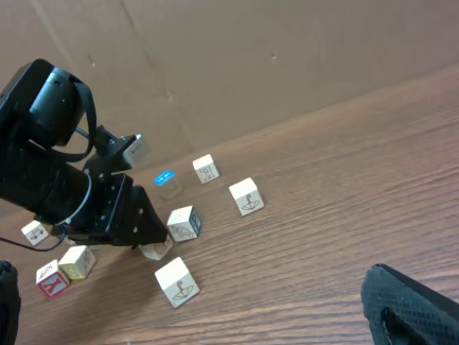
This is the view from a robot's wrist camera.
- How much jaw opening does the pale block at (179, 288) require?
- ~2.9 cm
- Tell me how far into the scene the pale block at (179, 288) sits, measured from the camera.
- ~33.3 cm
